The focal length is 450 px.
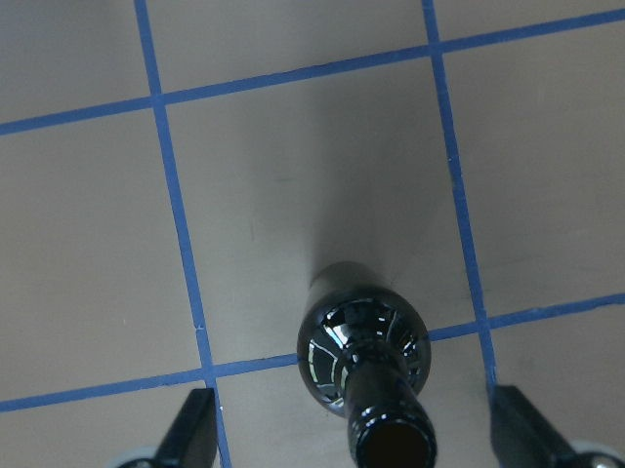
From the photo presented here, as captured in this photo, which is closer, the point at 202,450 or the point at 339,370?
the point at 202,450

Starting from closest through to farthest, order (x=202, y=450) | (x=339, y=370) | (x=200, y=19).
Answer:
(x=202, y=450)
(x=339, y=370)
(x=200, y=19)

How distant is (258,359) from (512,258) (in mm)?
237

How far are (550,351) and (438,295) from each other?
0.360 ft

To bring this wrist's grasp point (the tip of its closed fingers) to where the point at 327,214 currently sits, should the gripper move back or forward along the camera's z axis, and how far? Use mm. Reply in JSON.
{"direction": "forward", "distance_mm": 229}

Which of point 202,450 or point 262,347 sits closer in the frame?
point 202,450

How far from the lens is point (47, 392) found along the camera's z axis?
1.303 feet

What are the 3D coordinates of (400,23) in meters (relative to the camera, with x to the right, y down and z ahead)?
(0.071, -0.178, 0.383)

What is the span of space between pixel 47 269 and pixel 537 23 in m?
0.472

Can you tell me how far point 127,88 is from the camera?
0.386 metres

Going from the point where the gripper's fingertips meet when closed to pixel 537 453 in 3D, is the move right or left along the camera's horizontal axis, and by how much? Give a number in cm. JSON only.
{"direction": "right", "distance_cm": 4.5}

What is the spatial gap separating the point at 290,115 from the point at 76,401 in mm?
313

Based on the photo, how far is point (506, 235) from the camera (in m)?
0.390

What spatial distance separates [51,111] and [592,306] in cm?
49.7

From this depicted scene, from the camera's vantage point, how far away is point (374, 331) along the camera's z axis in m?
0.219

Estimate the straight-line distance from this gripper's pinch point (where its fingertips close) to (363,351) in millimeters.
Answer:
47

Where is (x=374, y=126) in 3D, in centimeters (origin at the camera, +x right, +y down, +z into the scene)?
(4.9, -9.2, 38.6)

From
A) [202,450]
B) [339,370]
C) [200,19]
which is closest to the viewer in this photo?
[202,450]

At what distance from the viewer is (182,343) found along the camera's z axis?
1.296 ft

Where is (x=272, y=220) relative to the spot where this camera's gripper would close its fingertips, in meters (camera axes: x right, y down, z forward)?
(-0.050, -0.069, 0.230)

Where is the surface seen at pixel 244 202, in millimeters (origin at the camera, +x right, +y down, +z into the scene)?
(-62, -27, 390)

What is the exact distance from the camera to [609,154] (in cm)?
38.7

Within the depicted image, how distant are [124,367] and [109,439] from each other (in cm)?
6.7

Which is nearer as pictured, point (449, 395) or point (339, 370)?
point (339, 370)

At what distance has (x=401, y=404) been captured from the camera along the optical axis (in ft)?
0.486

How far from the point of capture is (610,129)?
0.386 meters

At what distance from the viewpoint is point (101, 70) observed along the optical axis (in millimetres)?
385
